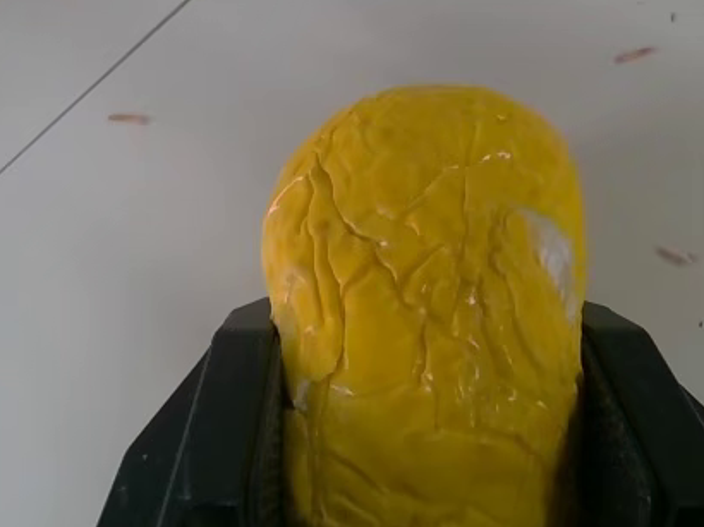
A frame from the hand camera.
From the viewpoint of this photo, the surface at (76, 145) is 15.6 cm away.
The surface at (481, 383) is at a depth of 6.7 cm.
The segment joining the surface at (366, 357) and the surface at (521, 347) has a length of 1.6 cm.
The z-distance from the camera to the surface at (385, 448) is 6.7 cm.
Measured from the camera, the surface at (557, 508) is 7.0 cm away.
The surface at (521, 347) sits 6.9 cm from the camera.
